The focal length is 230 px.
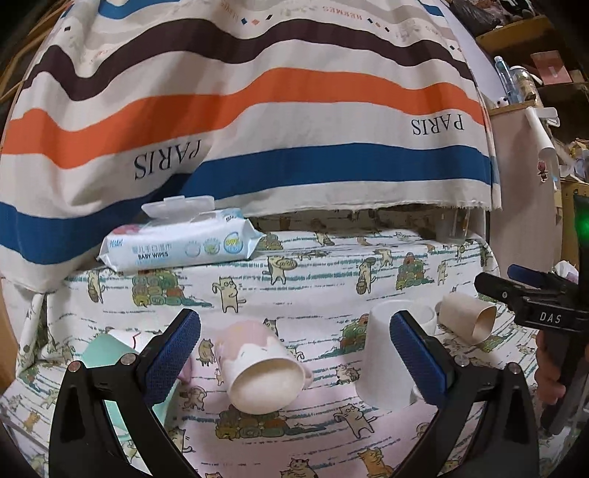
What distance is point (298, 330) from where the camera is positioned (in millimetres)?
314

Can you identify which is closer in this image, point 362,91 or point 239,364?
point 239,364

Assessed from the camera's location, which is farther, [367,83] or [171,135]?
[367,83]

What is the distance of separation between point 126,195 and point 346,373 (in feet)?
1.254

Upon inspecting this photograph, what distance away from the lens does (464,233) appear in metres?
0.378

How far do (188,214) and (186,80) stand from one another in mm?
197

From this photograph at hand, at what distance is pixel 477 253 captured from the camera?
41.9 cm

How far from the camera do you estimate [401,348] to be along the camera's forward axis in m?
0.090

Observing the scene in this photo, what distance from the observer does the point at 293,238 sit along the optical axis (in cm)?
39.5

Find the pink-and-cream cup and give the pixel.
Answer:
[257, 367]

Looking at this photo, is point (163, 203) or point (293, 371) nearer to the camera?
point (293, 371)

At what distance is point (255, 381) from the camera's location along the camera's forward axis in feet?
0.764

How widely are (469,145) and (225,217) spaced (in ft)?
1.460

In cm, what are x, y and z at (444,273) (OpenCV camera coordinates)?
(30.9, 5.6, 38.4)

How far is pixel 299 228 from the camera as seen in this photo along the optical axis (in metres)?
0.449

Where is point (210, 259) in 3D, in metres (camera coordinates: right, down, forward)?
(-0.101, 0.017, 0.263)

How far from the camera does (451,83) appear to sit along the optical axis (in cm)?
27.9

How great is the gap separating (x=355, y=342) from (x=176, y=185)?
386 millimetres
